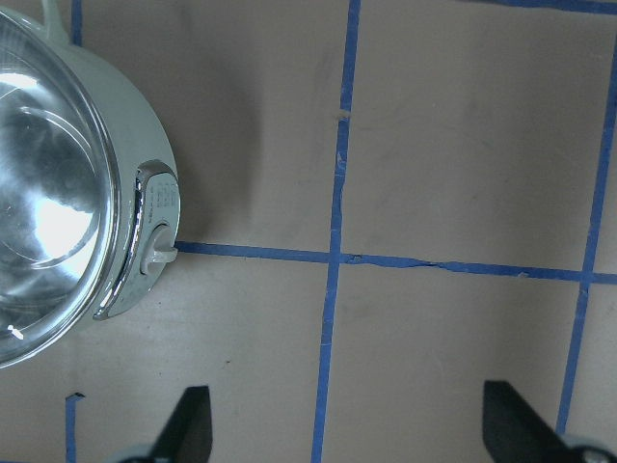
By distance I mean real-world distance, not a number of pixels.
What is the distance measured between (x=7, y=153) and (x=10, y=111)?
0.03 metres

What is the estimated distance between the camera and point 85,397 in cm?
43.7

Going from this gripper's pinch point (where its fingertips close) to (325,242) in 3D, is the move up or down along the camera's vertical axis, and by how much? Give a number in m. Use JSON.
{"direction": "up", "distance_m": 0.047}

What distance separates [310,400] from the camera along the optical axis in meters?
0.44

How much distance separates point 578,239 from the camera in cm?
41.3

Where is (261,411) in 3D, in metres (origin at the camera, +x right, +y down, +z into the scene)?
(-0.048, 0.175, 0.438)

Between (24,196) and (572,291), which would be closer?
(24,196)

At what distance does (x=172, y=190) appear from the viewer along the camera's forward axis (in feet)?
1.11

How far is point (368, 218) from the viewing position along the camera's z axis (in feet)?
1.35

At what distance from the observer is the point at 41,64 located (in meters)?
0.28

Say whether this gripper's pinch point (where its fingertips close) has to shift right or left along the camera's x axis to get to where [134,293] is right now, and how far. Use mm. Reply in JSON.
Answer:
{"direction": "left", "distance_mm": 142}

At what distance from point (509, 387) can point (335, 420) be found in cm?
33.1

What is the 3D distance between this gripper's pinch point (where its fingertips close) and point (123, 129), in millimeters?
229

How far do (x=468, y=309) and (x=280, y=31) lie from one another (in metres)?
0.30

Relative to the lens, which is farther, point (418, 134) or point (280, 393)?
point (280, 393)

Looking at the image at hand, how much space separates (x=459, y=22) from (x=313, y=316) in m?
0.29

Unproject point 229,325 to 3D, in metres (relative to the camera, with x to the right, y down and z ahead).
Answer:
(-0.077, 0.089, 0.427)

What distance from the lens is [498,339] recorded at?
0.43m

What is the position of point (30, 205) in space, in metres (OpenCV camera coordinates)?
(-0.232, -0.021, 0.371)

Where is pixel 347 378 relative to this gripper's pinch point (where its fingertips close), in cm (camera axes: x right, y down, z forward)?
(2.4, 8.4, 27.2)

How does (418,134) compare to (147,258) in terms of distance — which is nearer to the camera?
(147,258)

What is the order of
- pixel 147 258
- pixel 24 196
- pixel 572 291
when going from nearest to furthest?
1. pixel 147 258
2. pixel 24 196
3. pixel 572 291

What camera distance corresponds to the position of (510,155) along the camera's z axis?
404mm

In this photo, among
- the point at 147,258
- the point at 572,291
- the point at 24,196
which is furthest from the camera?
the point at 572,291

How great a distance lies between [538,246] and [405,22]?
0.23 m

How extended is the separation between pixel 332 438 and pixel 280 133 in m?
0.30

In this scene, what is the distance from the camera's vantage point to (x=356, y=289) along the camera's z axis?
421 millimetres
